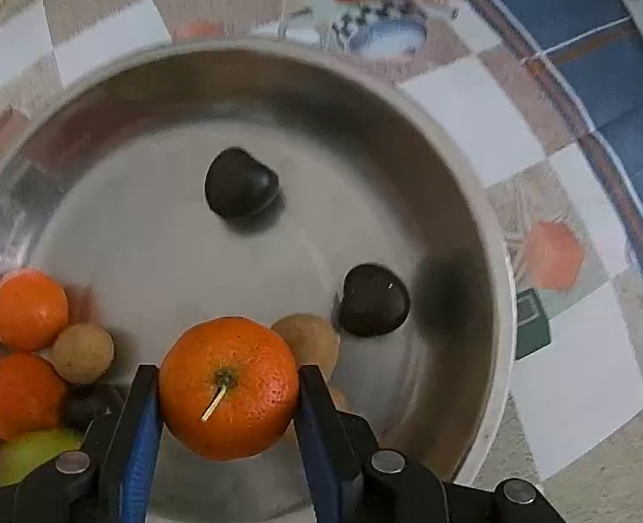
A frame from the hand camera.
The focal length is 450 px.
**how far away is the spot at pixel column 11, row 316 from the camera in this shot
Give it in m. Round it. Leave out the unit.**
0.15

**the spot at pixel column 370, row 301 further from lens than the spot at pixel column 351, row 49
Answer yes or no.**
no

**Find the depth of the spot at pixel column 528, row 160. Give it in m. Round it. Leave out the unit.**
0.19

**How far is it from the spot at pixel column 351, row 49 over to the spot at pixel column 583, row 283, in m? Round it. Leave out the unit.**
0.15

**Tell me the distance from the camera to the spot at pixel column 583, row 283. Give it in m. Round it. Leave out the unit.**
0.18

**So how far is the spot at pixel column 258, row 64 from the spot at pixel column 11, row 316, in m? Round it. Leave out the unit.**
0.15

